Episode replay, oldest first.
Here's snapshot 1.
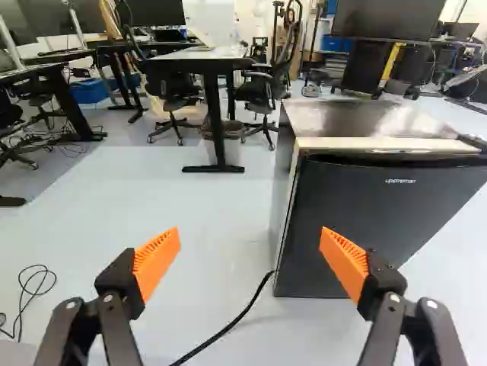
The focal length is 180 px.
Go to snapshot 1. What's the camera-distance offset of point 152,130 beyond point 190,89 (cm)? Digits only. 60
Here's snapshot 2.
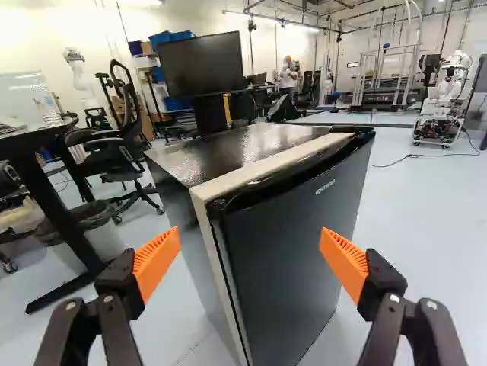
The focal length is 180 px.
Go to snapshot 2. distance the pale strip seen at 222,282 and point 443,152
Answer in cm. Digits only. 329
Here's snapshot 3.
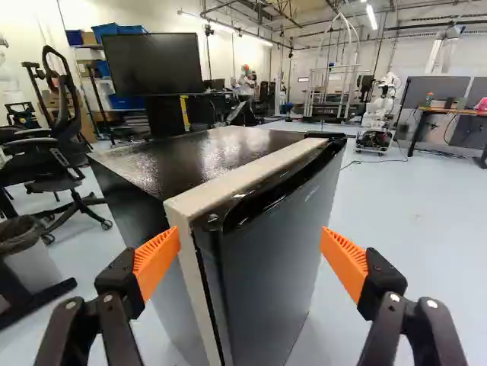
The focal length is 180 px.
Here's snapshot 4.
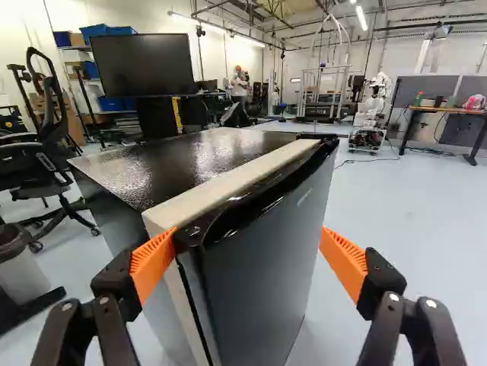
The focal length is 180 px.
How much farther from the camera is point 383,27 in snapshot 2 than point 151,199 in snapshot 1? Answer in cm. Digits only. 415
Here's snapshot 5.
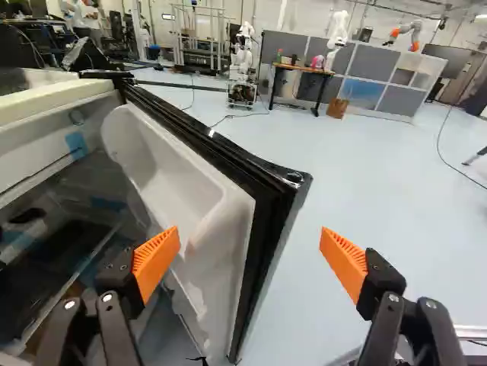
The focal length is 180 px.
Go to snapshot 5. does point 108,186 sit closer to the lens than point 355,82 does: Yes
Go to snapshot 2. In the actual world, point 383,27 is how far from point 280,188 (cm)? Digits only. 852
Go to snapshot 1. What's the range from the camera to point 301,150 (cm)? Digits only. 41
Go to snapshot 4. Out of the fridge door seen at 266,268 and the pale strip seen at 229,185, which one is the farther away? fridge door
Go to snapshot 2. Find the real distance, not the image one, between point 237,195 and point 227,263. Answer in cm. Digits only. 11
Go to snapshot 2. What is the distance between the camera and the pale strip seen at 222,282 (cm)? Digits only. 34
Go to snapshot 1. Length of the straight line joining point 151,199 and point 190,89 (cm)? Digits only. 117
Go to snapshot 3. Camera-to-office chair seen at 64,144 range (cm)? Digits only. 108
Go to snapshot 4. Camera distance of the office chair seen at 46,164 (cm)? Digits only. 105
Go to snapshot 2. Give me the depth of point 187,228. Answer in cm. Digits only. 40
